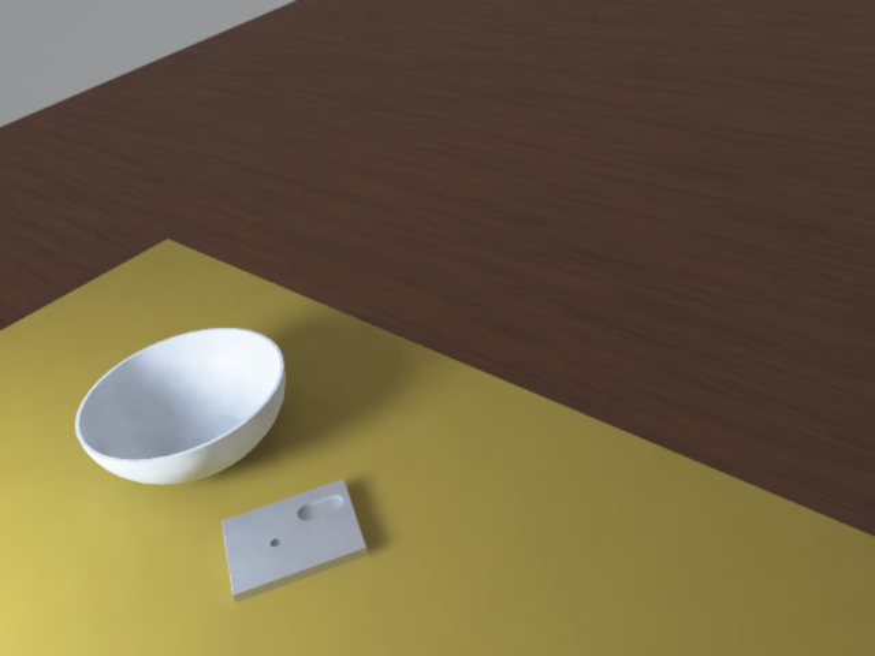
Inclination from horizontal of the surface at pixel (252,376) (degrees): 49°
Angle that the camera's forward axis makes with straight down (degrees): 57°
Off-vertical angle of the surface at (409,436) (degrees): 90°
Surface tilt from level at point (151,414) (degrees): 40°
